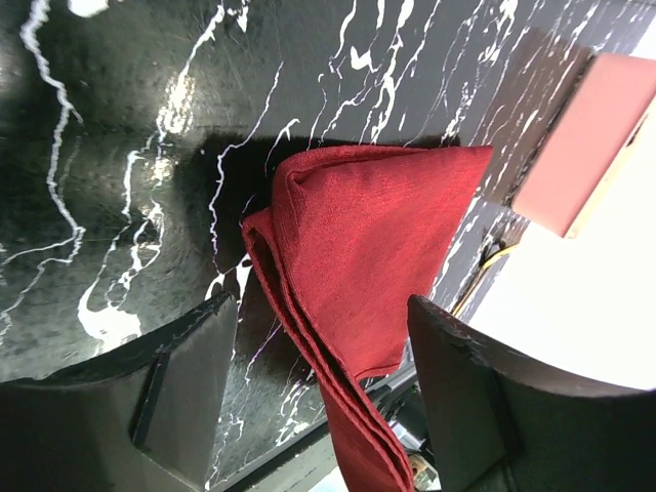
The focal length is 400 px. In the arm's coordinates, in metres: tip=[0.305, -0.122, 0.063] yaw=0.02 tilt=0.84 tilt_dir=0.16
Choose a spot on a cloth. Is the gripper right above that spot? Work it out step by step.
Cloth: pixel (356, 230)
Where the gripper would land: (249, 246)
Gap right in the picture ≈ 0.070 m
Gap up in the picture ≈ -0.033 m, ignoring height (the point only appears above the landing spot because of the viewpoint)
Picture right, in the arm's axes = (cos(yaw), sin(yaw)) = (cos(0.02), sin(0.02)) = (1.000, 0.020)
Picture up, in the arm's axes = (-sin(yaw), cos(yaw)) = (-0.020, 1.000)
Move = gap right · picture right + gap up · picture up = 0.070 · (1.000, 0.020) + (-0.033) · (-0.020, 1.000) = (0.071, -0.032) m
Target = tip + move = (0.305, -0.122) + (0.071, -0.032) = (0.376, -0.154) m
Length of the move = √(0.071² + (-0.032)²) = 0.078 m
Lined up (within 0.02 m)? 0.078 ≥ 0.02, so no
